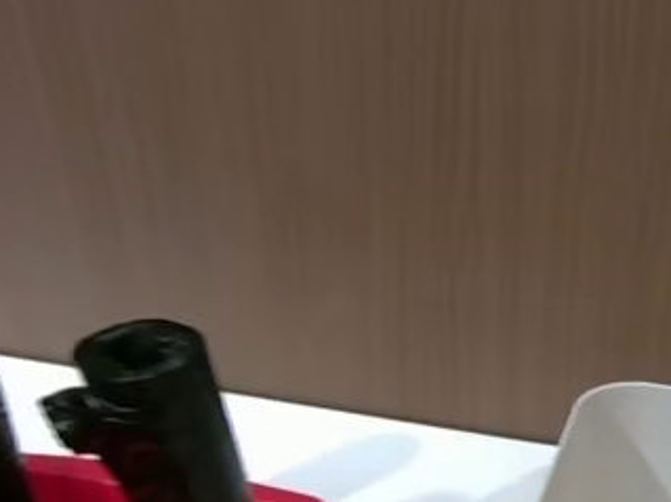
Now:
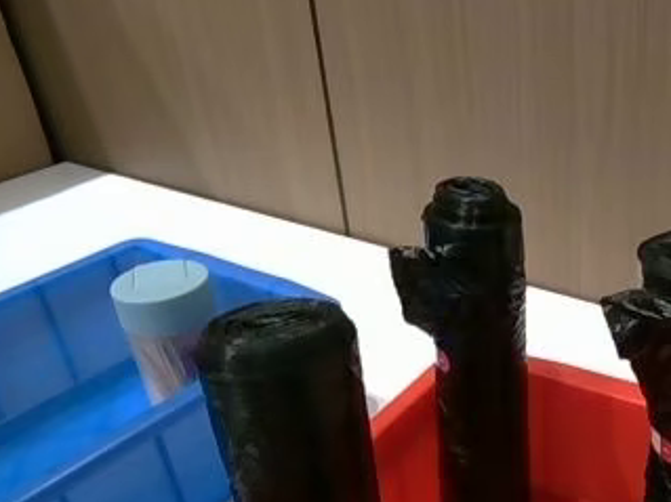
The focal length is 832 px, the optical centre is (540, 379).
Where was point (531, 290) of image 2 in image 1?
hidden
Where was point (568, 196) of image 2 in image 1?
[125, 279]
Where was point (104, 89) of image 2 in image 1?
out of view
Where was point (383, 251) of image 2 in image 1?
out of view
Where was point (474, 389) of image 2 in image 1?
out of view
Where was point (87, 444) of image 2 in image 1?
out of view
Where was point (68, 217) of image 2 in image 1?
out of view
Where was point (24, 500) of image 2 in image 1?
out of view
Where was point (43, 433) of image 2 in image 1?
out of view
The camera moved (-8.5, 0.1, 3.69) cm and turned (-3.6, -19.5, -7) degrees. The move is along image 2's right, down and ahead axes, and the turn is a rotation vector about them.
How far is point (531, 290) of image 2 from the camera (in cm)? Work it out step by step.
In image 1: hidden, so can't triangulate
Estimated depth ≈ 60.8 cm
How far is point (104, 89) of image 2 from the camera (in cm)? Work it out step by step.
In image 1: out of view, so can't triangulate
Estimated depth ≈ 74.8 cm
